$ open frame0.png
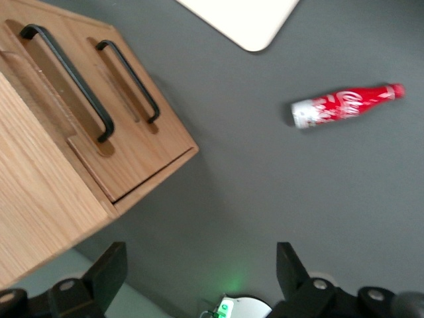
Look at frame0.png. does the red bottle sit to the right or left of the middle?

right

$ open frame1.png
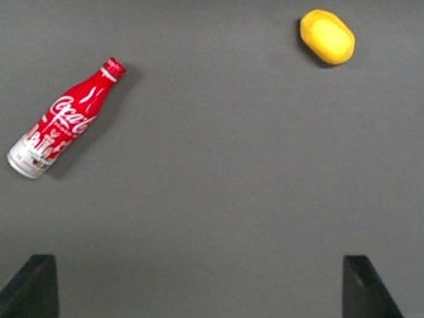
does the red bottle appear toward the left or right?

left

